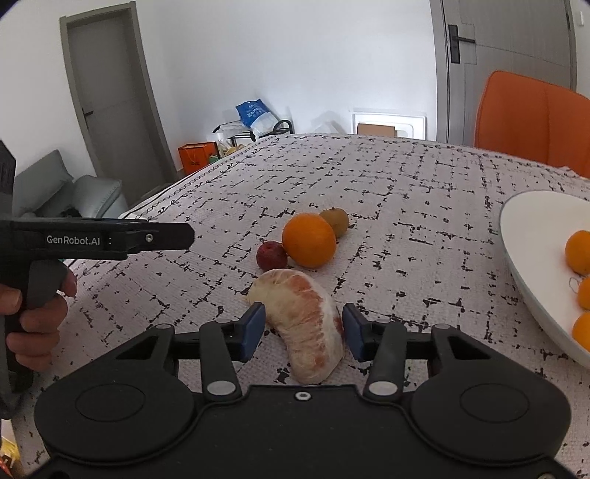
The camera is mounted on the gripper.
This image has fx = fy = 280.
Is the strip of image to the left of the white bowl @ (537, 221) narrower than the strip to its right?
no
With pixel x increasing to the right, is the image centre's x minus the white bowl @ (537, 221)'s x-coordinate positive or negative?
negative
